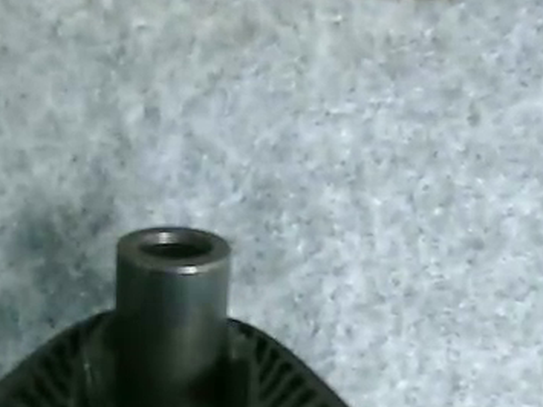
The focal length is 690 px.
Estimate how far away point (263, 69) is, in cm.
15.8
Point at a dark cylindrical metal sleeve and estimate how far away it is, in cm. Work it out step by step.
Position in the image: (175, 270)
Endpoints: (110, 343), (226, 346)
Apparent size = √((226 - 110)² + (346 - 343)²) = 116 px
True size ≈ 1.9 cm
Depth = focal length × true size / apparent size = 690 × 1.9 / 116 = 11.3 cm
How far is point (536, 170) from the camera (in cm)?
15.8
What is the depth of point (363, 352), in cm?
14.5
